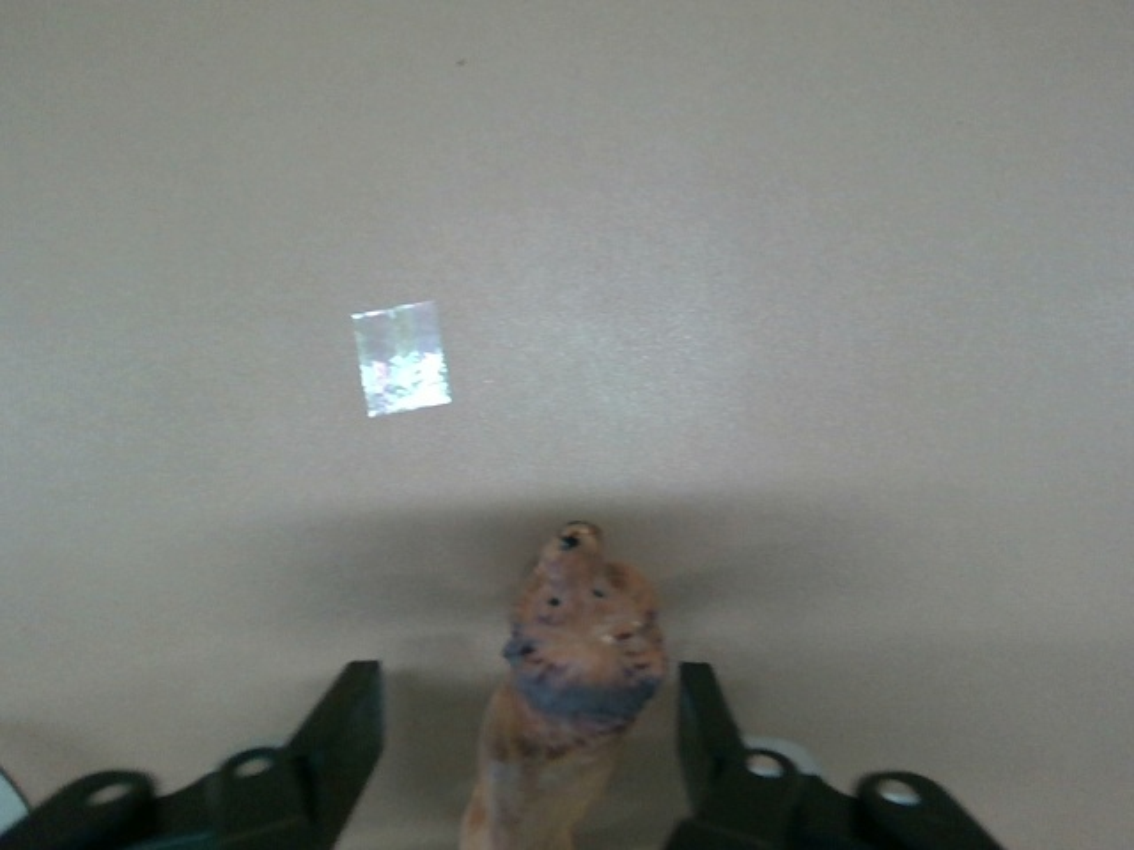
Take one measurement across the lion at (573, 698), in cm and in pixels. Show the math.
Real size ≈ 2.9 cm
Endpoints: (502, 680), (638, 715)
Size in pixels = sqrt((638 - 502)^2 + (715 - 680)^2) = 140 px
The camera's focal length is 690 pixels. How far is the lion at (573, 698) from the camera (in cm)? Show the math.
Distance from the camera = focal length * real size / size in pixels = 690 * 2.9 / 140 = 14.3 cm
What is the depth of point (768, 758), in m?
0.11
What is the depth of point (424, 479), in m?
0.19
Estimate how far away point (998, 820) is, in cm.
18.9
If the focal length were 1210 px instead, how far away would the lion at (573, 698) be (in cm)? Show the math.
Distance from the camera = focal length * real size / size in pixels = 1210 * 2.9 / 140 = 25.1 cm
